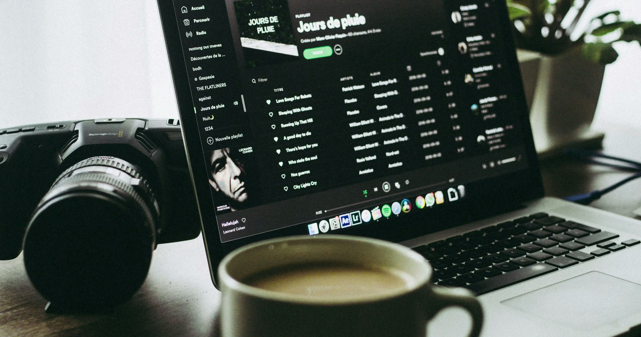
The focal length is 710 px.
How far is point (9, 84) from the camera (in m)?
0.828
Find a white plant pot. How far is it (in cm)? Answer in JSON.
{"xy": [562, 99], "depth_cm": 80.4}
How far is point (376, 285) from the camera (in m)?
0.344
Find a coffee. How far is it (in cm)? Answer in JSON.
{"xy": [331, 280], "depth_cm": 34.8}
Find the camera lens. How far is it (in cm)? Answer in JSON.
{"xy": [93, 235], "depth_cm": 42.6}
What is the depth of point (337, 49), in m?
0.558
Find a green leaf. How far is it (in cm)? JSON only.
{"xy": [611, 27], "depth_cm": 76.3}
